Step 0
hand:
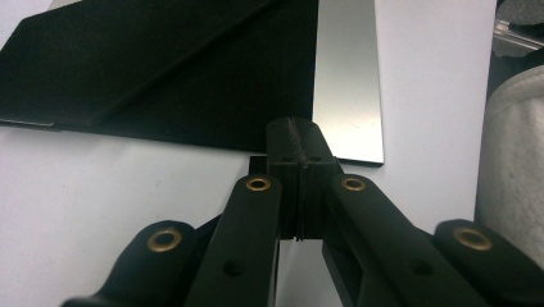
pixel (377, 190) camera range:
0.07 m.
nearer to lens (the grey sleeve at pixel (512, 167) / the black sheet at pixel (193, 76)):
The black sheet.
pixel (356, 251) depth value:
0.06 m.
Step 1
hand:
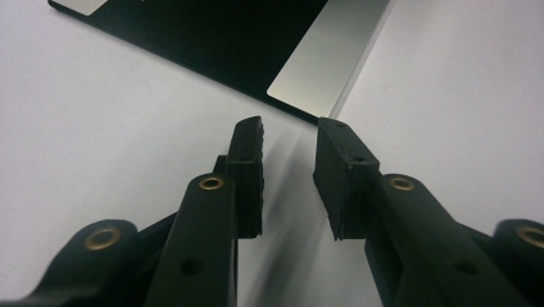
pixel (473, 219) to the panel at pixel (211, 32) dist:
0.14 m.
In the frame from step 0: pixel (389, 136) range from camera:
0.12 m.
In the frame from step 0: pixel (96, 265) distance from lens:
0.09 m.
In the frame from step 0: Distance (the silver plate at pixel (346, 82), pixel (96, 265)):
0.12 m.
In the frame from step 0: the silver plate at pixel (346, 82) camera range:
0.13 m.
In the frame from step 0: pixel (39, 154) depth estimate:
0.11 m.
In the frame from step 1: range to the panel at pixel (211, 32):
0.14 m.
